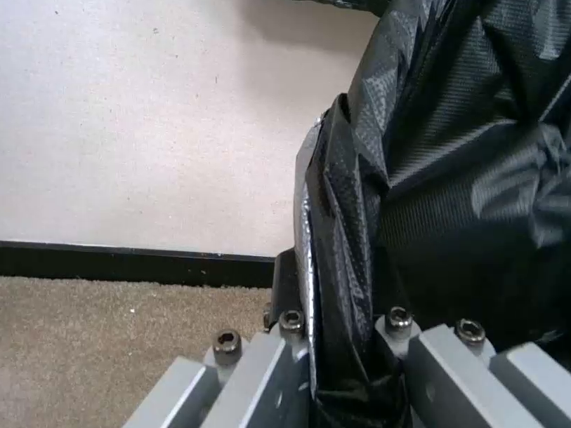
Distance of the spot at (251, 52) from the lens?
Answer: 0.455 metres
I'd like the distance from the camera to the spot at (132, 139).
Answer: 0.494 metres
Is the spot at (56, 5) nearer to the point the photo was taken from than the spot at (188, 186)?
Answer: yes
Given 0.9 metres, is the spot at (295, 114) nearer the camera than that?
Answer: yes
Please verify whether the lens is less than 1 metre from the spot at (158, 123).
Answer: yes
What's the distance between the spot at (251, 52) and the spot at (56, 5)?
Answer: 0.228 metres
From where this photo was taken, how far away is the spot at (529, 86)?
Answer: 0.140 metres
